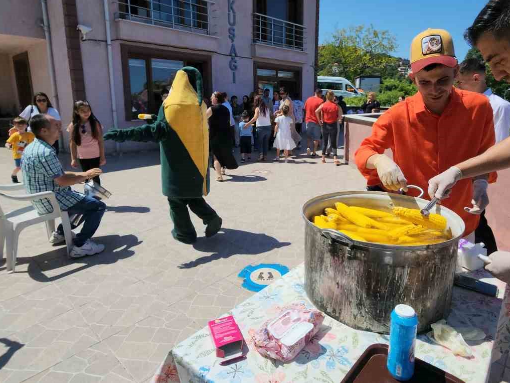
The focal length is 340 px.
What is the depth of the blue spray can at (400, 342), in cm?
105.9
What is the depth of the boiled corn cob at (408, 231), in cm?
137.9
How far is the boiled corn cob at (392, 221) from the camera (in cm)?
151.4
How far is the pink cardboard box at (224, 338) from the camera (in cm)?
124.7
